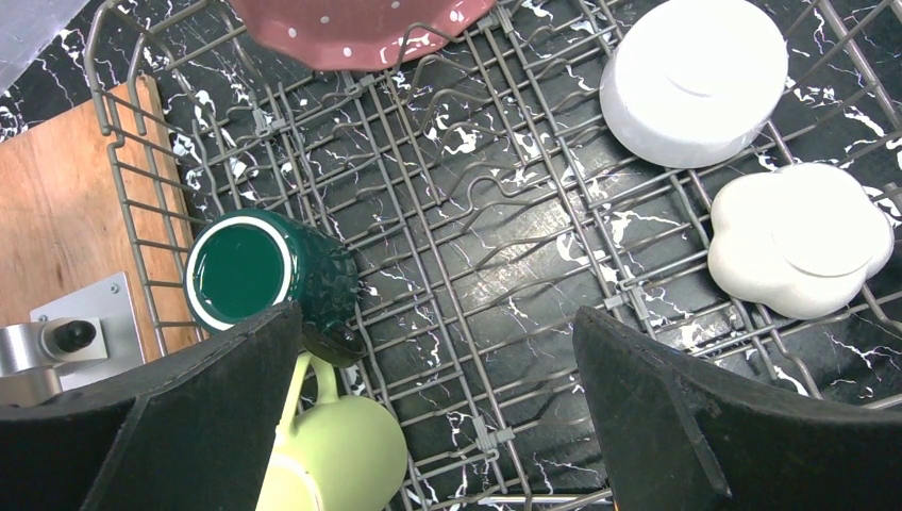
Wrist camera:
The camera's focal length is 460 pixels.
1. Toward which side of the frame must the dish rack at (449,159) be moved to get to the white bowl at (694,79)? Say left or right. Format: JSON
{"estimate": "right"}
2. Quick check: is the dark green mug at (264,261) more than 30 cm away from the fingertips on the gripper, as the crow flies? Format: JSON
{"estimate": false}
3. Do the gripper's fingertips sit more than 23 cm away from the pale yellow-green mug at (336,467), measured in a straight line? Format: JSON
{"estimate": false}
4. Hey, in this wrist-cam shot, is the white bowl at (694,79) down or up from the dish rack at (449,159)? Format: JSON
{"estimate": "up"}
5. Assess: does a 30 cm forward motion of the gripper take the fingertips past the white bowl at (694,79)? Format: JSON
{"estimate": true}
